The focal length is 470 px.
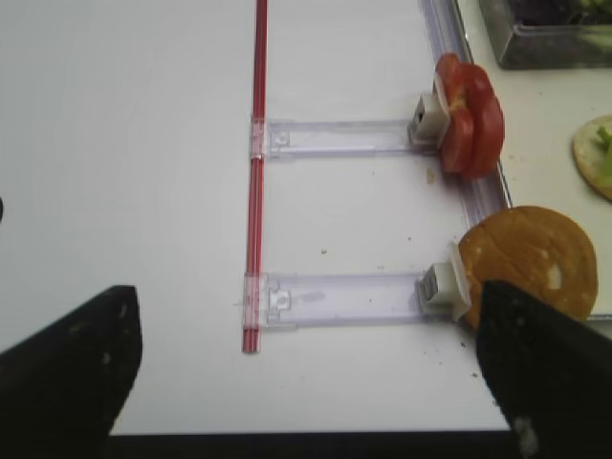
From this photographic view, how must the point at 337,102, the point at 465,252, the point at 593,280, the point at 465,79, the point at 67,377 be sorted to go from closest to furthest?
the point at 67,377
the point at 593,280
the point at 465,252
the point at 465,79
the point at 337,102

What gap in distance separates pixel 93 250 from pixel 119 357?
263mm

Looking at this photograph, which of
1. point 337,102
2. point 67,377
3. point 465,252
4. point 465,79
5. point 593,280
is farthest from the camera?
point 337,102

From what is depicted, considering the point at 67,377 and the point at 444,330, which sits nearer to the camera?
the point at 67,377

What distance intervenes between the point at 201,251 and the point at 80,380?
0.832 feet

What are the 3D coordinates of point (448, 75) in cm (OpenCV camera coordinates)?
(10.4, -9.8, 34.6)

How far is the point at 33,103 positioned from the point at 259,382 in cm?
31.0

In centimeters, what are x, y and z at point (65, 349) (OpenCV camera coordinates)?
(-4.4, 2.6, 8.7)

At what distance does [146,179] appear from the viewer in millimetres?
374

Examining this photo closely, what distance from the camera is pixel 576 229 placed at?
0.283m

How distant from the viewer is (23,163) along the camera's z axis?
382 mm

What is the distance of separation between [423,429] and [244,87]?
0.995 ft

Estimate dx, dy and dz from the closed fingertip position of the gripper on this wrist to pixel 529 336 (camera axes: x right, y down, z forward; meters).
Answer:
(0.044, -0.002, -0.025)

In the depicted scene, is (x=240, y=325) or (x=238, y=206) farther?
(x=238, y=206)

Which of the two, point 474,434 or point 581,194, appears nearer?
point 474,434

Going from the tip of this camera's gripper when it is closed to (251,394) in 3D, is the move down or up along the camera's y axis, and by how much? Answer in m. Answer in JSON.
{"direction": "down", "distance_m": 0.090}

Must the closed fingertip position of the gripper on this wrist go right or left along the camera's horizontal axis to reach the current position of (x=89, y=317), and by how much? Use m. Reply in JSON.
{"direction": "left", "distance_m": 0.046}

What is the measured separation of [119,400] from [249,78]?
35.3 centimetres

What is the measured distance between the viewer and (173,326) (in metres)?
0.318

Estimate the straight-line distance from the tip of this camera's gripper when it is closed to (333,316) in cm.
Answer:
20.5

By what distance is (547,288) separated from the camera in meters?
0.270

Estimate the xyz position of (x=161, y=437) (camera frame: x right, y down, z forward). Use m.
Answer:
(-0.089, 0.140, 0.288)

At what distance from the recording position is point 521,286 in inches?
10.99

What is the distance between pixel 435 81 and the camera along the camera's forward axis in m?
0.362

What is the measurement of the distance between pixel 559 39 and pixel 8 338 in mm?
477

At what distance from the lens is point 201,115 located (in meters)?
0.404

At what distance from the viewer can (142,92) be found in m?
0.416
